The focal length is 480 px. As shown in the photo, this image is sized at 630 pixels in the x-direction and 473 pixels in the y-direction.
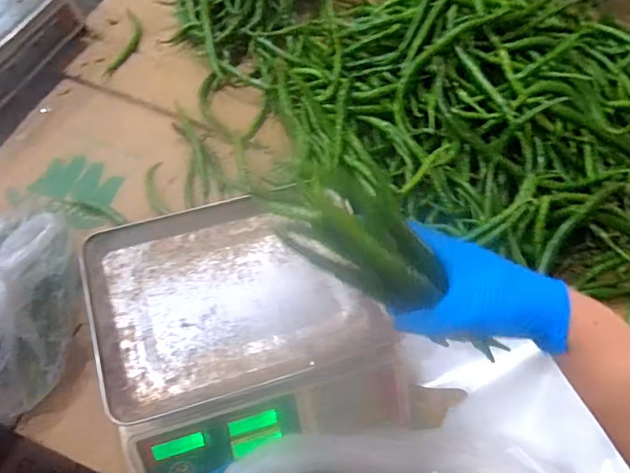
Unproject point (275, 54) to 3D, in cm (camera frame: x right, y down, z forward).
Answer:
(-7.5, -31.2, 87.9)

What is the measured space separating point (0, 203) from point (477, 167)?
69.4cm

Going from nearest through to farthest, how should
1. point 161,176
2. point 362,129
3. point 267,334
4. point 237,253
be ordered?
point 267,334, point 237,253, point 161,176, point 362,129

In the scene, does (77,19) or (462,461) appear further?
(77,19)

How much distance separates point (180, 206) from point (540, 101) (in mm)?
535

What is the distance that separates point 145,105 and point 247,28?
0.233 metres

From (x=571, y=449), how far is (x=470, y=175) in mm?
377

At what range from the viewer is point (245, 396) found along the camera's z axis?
494mm

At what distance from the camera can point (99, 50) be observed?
0.862m

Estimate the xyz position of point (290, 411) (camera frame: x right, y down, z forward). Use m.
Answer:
(-0.030, 0.200, 0.518)

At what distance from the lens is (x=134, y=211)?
0.688m

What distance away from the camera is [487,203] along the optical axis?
67.7 cm

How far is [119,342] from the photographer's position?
48.6 centimetres

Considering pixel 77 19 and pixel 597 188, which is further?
pixel 77 19

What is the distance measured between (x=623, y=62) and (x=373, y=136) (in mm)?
517

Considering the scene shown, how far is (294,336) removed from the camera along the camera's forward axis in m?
0.516

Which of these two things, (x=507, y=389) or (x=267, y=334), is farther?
(x=507, y=389)

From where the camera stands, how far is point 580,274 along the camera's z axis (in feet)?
2.352

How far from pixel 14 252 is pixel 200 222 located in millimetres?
223

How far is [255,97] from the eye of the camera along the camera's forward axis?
0.858 meters

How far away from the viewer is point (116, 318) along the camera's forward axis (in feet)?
1.645

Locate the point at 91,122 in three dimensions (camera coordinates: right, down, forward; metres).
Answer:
(-0.369, -0.183, 0.775)

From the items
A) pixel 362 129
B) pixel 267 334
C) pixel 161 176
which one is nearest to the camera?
pixel 267 334
